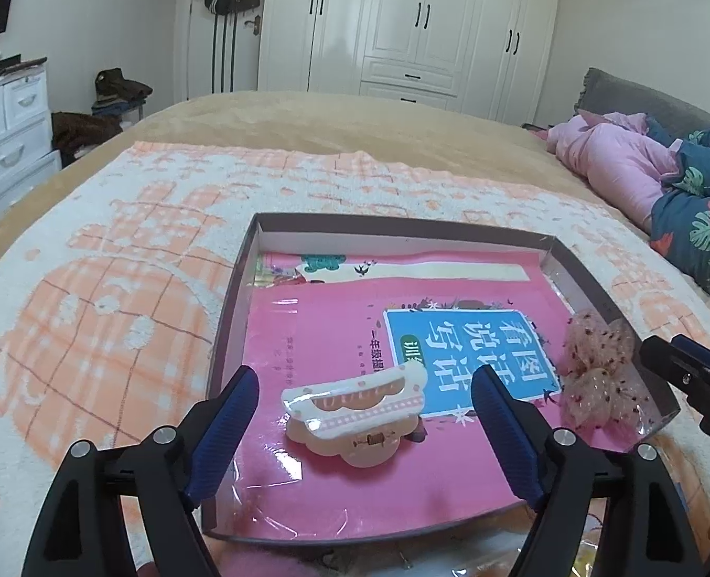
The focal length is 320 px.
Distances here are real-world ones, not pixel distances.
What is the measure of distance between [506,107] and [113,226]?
293.9 centimetres

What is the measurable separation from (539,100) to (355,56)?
5.483ft

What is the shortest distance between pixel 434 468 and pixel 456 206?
324 millimetres

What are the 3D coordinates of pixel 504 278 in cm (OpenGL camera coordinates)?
(14.3, 0.9, -28.6)

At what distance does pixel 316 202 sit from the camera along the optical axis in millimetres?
359

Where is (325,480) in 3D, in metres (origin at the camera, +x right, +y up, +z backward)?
(-0.015, -0.093, -0.137)

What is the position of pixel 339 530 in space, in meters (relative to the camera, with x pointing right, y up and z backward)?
(-0.008, -0.111, -0.118)

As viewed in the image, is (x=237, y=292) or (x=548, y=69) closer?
(x=237, y=292)

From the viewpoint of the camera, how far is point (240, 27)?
2044 mm

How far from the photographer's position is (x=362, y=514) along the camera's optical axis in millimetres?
126

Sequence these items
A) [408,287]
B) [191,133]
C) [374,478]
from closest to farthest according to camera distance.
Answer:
1. [374,478]
2. [408,287]
3. [191,133]

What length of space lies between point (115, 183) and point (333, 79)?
7.514 ft

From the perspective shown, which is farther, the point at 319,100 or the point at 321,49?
the point at 321,49

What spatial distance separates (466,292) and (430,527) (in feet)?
0.655

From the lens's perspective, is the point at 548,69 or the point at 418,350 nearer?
the point at 418,350

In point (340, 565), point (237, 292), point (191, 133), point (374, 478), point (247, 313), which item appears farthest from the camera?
point (191, 133)

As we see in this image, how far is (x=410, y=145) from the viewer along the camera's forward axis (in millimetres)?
648

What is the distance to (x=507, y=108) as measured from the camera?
226.8cm

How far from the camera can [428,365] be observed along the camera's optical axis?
0.647 ft

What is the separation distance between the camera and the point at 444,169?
53.9 cm

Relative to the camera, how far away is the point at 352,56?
199.9 centimetres

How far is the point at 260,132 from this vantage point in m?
0.603

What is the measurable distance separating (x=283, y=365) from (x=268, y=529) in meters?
0.097
